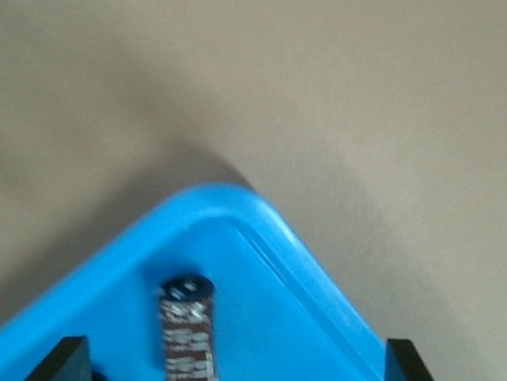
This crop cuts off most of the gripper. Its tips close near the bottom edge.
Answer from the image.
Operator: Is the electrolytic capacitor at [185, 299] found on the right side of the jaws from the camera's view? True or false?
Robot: false
